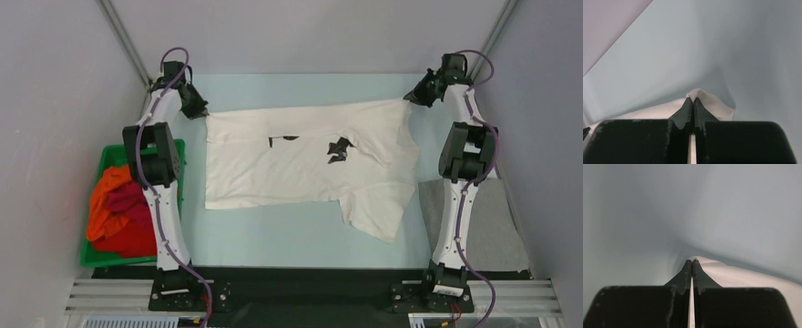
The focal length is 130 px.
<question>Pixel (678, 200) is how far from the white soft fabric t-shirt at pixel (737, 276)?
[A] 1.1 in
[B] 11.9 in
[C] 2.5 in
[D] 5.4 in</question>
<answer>D</answer>
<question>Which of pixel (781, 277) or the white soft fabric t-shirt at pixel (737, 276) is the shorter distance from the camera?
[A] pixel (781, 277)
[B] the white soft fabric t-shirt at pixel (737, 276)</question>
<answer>B</answer>
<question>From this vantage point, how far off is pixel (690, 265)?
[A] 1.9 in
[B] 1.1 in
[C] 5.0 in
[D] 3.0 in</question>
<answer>C</answer>
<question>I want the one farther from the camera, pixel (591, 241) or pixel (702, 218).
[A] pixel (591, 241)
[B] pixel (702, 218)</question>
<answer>B</answer>
